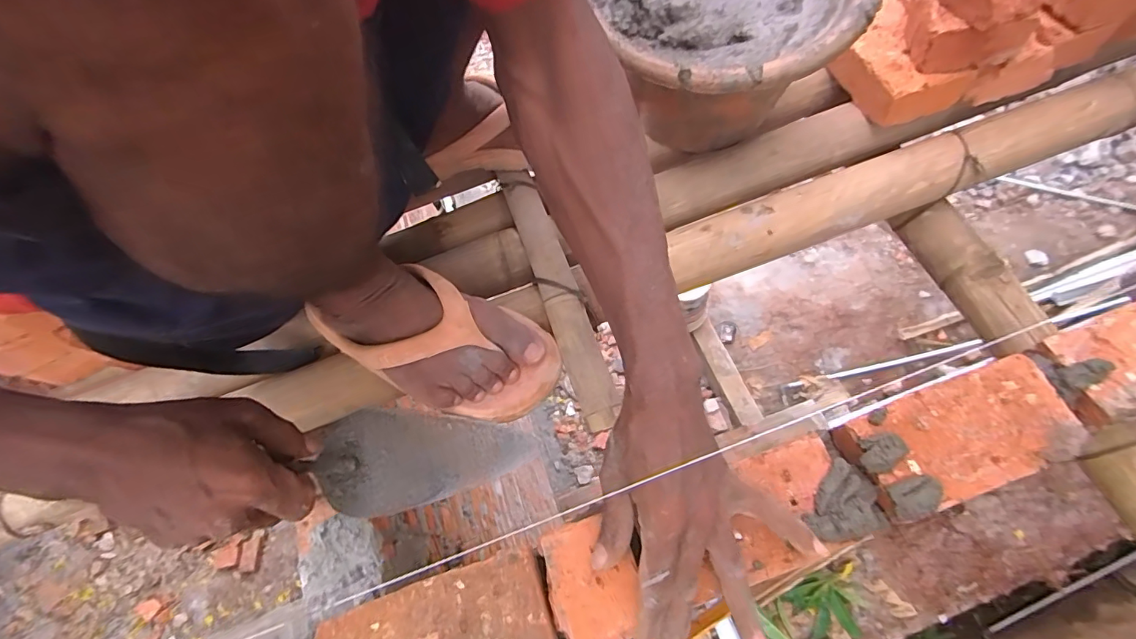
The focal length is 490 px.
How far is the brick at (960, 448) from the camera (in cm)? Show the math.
Opposite edges: (867, 474), (1061, 398)
Real size ≈ 16.4 cm
Apparent size = sqrt((1061 - 867)^2 + (474 - 398)^2) = 208 px
Distance from the camera = focal length * real size / apparent size = 490 * 16.4 / 208 = 38.6 cm
